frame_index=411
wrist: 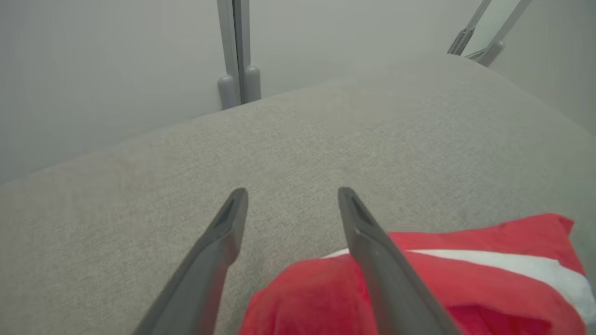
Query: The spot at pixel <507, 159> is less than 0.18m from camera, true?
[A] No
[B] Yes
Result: [A] No
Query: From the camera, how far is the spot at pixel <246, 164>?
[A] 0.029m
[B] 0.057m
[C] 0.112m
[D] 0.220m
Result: [D] 0.220m
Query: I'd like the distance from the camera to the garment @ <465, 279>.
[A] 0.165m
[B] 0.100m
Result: [B] 0.100m
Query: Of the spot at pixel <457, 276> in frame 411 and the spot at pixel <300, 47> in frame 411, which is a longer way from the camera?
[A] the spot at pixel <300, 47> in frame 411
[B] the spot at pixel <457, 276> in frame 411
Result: [A] the spot at pixel <300, 47> in frame 411
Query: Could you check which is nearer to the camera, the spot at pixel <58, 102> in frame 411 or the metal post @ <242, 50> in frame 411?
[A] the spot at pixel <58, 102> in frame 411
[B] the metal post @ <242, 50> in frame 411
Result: [A] the spot at pixel <58, 102> in frame 411
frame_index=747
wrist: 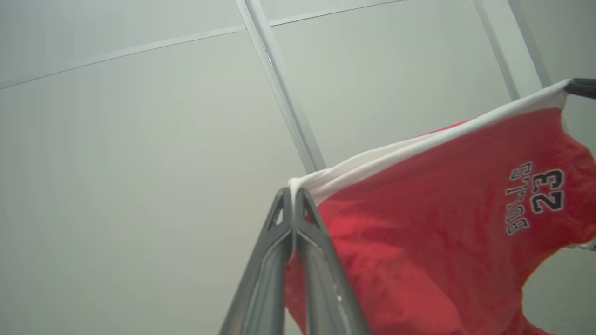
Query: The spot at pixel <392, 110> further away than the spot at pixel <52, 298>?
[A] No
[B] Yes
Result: [B] Yes
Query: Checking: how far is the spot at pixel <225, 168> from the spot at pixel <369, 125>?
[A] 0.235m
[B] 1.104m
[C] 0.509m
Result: [C] 0.509m
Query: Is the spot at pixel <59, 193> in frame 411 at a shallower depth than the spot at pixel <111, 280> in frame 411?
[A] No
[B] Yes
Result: [A] No
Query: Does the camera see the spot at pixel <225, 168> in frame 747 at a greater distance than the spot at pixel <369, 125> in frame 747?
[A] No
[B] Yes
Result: [A] No
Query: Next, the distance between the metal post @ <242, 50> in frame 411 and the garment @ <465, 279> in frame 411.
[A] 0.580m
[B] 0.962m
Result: [A] 0.580m
